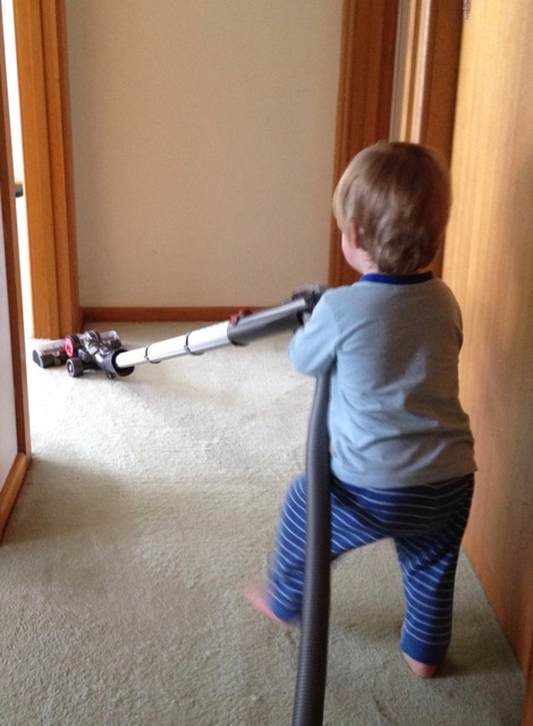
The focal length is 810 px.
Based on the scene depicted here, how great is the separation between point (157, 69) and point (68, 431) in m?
1.49

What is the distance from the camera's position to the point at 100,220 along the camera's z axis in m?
3.12

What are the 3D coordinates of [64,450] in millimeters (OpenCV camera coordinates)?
(-516, 224, 2061)

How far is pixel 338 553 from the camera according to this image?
1.27 meters

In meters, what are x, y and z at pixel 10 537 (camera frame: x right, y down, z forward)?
(-0.52, 0.36, 1.65)

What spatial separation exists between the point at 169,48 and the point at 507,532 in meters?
2.25

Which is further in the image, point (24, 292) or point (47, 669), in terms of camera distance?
point (24, 292)

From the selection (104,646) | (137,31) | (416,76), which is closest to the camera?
(104,646)

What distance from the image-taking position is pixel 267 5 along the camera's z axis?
2.93m

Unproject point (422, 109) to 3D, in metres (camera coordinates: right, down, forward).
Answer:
(0.31, -0.51, 1.62)

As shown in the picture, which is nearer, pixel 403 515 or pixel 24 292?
pixel 403 515

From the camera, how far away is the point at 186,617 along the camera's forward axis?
1425 mm

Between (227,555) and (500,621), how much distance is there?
534 mm

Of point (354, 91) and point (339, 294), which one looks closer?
point (339, 294)

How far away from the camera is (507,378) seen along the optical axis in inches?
54.5

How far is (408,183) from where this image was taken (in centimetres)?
113

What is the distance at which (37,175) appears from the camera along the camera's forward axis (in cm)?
271

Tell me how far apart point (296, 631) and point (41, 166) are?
6.24ft

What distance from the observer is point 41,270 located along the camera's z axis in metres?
2.80

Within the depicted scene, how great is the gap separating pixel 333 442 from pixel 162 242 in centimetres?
209

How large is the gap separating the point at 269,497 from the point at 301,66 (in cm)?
183

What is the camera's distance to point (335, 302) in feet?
3.77

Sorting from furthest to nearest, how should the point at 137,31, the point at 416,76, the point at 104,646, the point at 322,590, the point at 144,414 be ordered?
the point at 137,31 > the point at 144,414 > the point at 416,76 > the point at 104,646 > the point at 322,590
